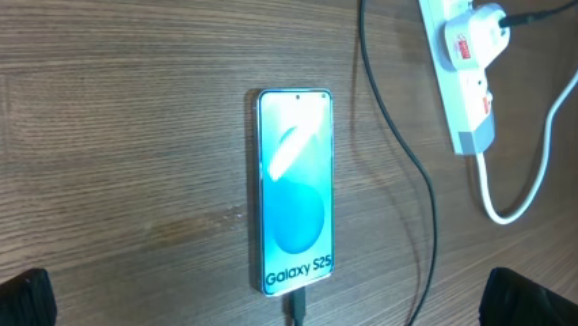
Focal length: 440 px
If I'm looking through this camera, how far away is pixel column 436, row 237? Around 472 millimeters
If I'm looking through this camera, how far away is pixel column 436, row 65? Around 441 millimeters
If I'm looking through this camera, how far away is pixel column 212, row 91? Around 281 millimeters
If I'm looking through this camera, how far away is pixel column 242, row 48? Around 293 millimeters
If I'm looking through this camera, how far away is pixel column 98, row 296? Around 246 millimeters
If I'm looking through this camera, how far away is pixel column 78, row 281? Around 238 millimeters
